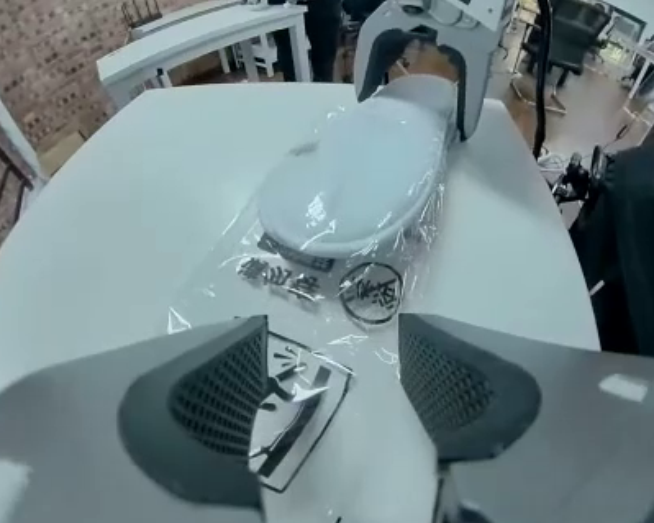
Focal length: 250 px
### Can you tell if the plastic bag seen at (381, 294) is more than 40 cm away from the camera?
No

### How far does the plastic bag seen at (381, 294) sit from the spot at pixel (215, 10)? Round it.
212 cm

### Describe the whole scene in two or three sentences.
A white table holds a pale, rounded oval object in clear plastic packaging with dark printing on it. Gripper fingers with dark textured pads reach in from the bottom, and another gripper is at the far end of the object. Behind the table are a brick-patterned surface, another white table, an office chair and a wooden-looking floor.

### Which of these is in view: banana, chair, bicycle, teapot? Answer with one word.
Chair

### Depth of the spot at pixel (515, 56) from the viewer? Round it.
189 cm

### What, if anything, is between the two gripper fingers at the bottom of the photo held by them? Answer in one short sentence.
The gripper at the bottom is open and doesn't appear to be holding anything.

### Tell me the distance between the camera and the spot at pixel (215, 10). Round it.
109 cm

